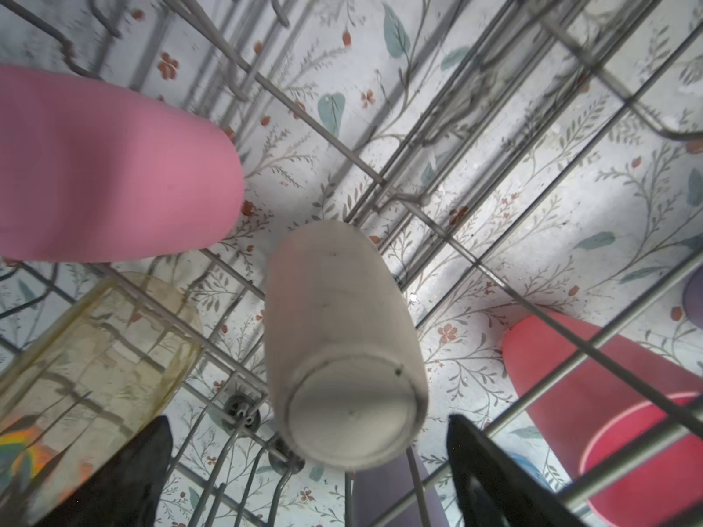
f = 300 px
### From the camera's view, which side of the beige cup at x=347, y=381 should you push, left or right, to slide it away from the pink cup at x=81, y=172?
left

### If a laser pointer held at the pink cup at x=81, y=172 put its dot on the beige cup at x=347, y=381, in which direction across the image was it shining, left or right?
right

